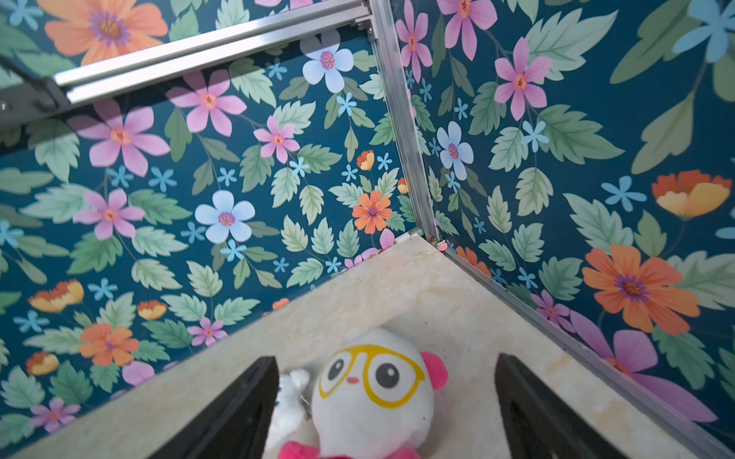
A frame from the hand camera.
What does the arm have to do, in the gripper's frame, to bring its fingertips to the plush doll at x=379, y=381 (inches)? No need to be exact. Positive means left and down and forward.
[0, 5, 3]
